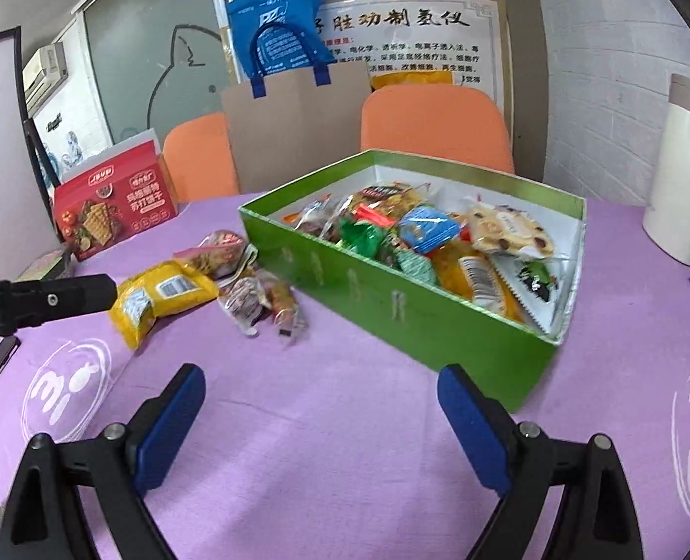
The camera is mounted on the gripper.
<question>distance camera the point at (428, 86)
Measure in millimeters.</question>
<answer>That's 559 millimeters.</answer>
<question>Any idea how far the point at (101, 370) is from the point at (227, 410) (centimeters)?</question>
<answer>About 14.8 centimeters apart.</answer>
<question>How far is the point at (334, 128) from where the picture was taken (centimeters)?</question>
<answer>I'd say 70.2 centimeters.</answer>
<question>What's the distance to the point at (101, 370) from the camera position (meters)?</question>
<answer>Close to 0.200 meters.</answer>
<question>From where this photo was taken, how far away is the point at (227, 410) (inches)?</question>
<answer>I'd estimate 6.8 inches.</answer>
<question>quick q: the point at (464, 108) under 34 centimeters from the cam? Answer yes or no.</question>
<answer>no</answer>
